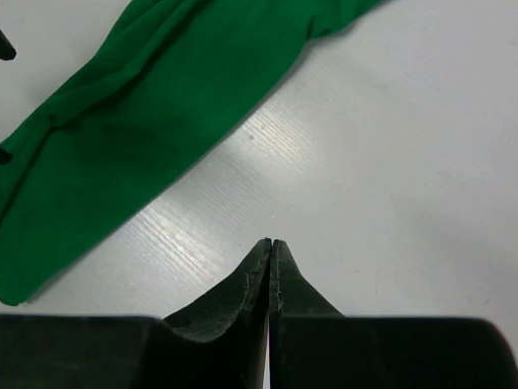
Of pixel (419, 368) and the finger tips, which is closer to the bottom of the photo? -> Pixel (419, 368) is closer to the bottom edge than the finger tips.
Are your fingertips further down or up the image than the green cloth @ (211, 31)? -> The fingertips are further down in the image.
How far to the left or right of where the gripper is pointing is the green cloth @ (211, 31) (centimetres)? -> Maybe 6.3 centimetres left.
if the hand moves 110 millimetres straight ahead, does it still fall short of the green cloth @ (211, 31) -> yes
